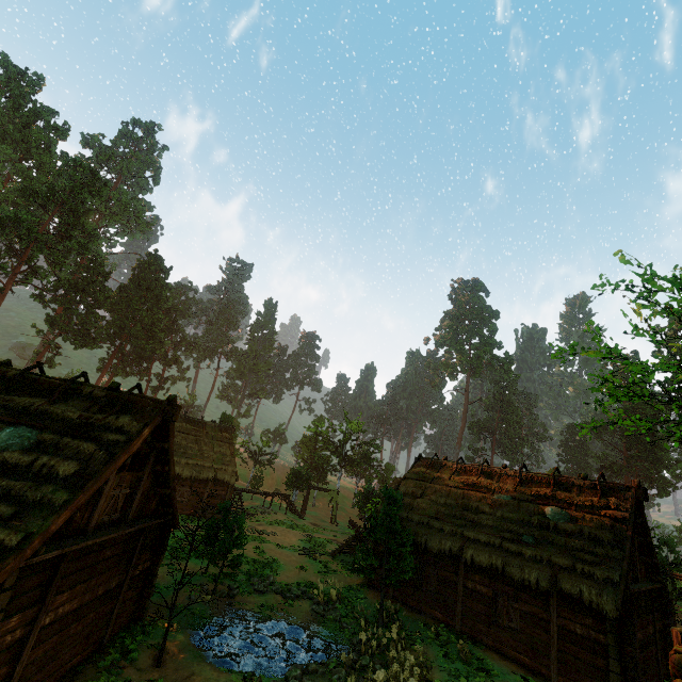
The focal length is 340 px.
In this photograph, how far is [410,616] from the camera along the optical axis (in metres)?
17.0

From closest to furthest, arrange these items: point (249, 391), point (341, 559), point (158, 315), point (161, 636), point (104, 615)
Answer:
point (104, 615), point (161, 636), point (341, 559), point (158, 315), point (249, 391)

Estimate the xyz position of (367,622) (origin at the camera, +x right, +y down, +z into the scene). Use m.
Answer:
(1.25, 13.51, 16.34)

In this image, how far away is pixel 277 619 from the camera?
54.3 ft

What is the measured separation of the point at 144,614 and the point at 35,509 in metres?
8.14

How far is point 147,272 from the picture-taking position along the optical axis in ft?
176

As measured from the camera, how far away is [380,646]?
1471 centimetres

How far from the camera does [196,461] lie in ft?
96.5

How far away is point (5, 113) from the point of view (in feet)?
186

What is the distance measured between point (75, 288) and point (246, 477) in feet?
123

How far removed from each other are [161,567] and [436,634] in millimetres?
14111

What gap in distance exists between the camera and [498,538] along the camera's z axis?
1631 cm

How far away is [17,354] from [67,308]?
41320 mm

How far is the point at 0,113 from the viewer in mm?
53344

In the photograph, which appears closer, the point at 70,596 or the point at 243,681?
the point at 70,596

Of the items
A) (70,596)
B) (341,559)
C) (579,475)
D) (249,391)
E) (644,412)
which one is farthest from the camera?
(249,391)

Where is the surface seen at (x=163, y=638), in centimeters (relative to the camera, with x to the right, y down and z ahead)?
(-593, 996, 1141)

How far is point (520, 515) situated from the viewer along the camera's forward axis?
55.8 feet

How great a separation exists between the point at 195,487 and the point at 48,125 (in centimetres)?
6546

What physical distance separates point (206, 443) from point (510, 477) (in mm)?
25511

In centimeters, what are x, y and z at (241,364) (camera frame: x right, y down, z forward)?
(-2020, 486, 6912)

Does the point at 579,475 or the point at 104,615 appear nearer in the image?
the point at 104,615

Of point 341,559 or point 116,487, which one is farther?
point 341,559
